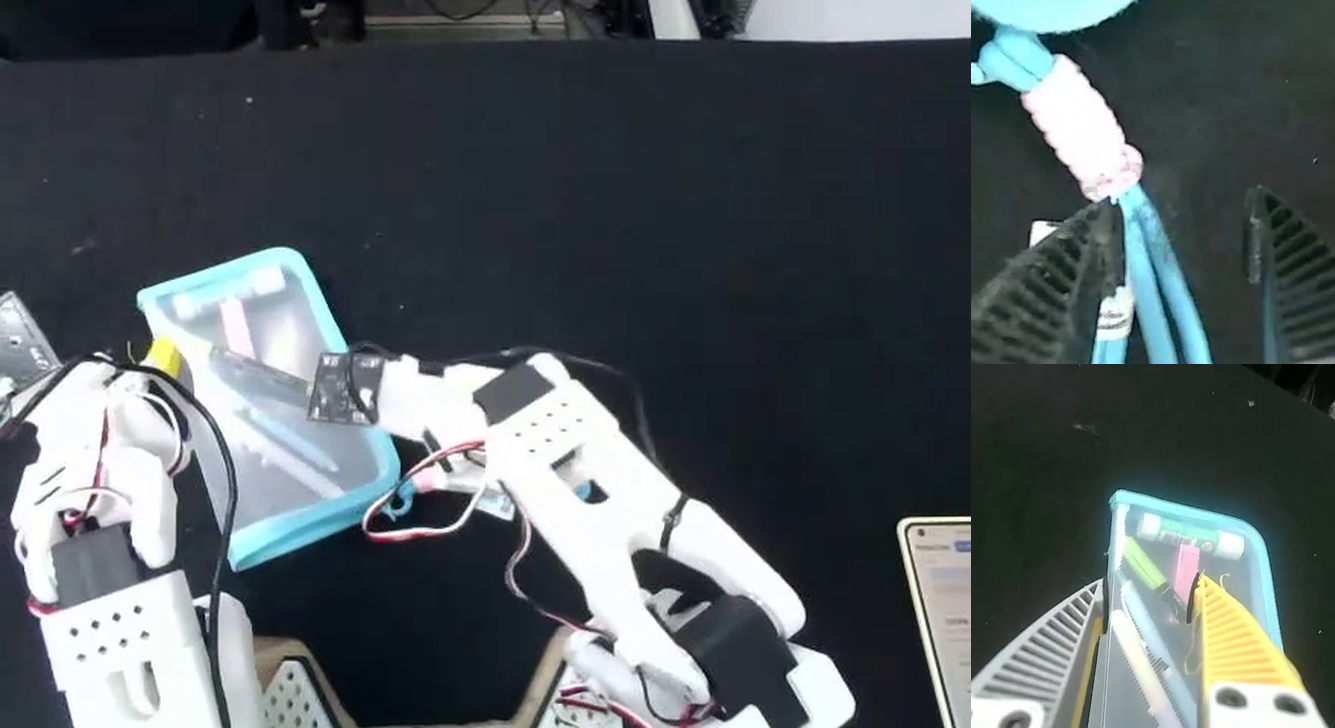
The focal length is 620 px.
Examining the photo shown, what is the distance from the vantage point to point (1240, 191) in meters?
0.164

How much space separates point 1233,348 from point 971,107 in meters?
0.099

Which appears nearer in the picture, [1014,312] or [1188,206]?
[1014,312]

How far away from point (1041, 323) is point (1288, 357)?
3.8 centimetres

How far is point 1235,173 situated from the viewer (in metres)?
0.162

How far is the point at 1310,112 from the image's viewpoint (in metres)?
0.158

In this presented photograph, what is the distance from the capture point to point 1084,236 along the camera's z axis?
4.79 inches

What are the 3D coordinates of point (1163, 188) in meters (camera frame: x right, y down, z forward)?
(0.003, 0.002, 0.161)

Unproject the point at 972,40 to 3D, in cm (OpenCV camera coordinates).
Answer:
(-4.1, -3.2, 14.1)

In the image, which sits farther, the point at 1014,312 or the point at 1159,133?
the point at 1159,133

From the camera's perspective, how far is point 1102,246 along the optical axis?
123mm

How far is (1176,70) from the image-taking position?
0.150 meters

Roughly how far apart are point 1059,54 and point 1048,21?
0.063ft

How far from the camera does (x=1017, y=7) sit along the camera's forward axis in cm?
12.2

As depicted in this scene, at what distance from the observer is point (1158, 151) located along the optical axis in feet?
0.515

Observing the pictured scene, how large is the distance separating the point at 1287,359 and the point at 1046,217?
0.085 m

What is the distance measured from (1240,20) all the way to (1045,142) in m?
0.056

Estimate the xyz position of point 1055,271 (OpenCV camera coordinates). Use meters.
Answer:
(-0.017, 0.016, 0.112)

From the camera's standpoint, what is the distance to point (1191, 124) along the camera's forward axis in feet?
0.510

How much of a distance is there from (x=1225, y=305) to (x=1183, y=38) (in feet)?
0.249

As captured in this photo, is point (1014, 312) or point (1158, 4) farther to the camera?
point (1158, 4)
